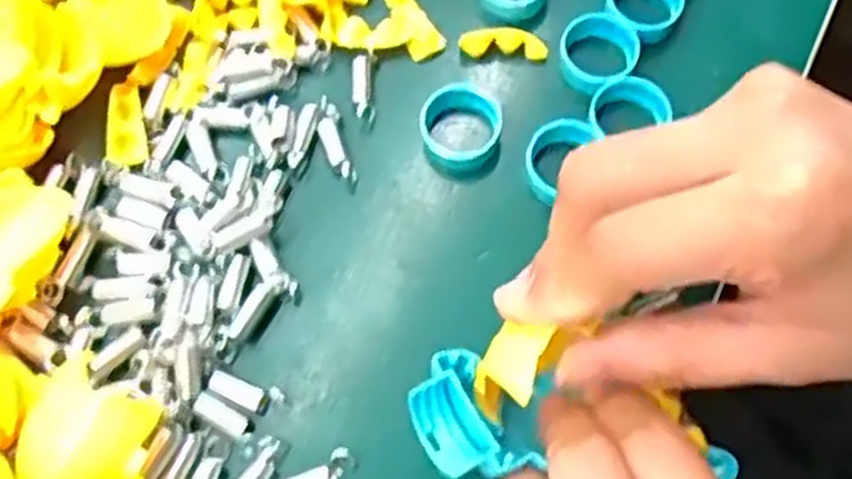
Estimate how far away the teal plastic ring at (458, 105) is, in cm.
27.7
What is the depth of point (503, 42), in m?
0.288
